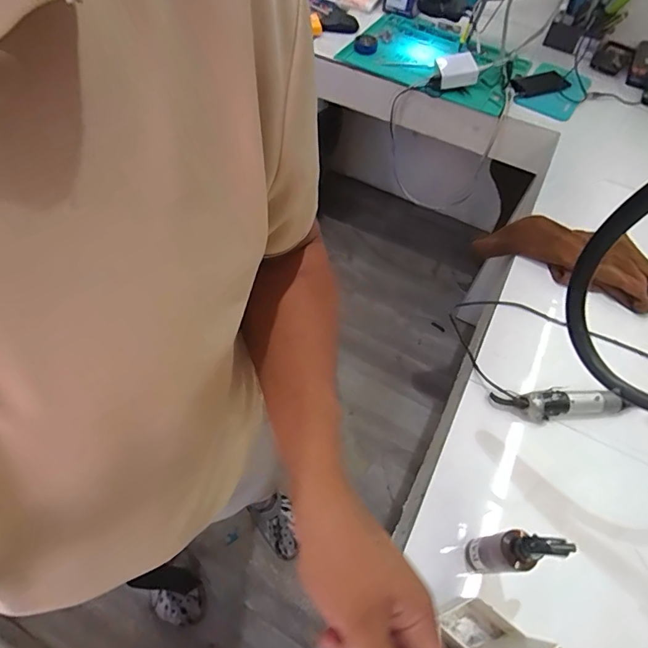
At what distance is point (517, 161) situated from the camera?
104.5 centimetres

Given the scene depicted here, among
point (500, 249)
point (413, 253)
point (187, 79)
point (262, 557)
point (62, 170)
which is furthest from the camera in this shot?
point (413, 253)

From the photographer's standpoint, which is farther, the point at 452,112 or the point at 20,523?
the point at 452,112

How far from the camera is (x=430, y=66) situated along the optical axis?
1.034 metres

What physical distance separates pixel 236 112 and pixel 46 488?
20.2cm

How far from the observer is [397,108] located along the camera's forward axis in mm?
1080

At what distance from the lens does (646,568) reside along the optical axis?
1.731ft

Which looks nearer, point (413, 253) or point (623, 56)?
point (623, 56)

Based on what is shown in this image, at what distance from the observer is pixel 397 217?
193.1 cm

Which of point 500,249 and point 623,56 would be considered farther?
point 623,56

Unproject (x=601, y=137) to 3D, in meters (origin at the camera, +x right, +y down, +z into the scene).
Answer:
(0.633, -0.425, 0.983)

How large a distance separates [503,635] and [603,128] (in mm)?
1056

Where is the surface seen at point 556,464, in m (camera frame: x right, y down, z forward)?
(0.318, 0.191, 0.588)

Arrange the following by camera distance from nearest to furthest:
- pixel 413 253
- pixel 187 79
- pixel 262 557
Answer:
pixel 187 79 < pixel 262 557 < pixel 413 253

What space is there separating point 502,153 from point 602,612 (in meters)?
0.927

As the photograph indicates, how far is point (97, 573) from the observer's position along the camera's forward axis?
30.3 cm

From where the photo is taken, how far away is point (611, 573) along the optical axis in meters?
0.526

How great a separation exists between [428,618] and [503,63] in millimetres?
1155

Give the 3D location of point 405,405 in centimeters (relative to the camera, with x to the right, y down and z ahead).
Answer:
(27.6, 27.6, 146.5)

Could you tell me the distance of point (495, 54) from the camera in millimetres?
1033

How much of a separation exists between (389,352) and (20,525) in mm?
1402

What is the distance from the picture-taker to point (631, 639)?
49.2cm

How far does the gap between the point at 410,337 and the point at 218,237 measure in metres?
1.423
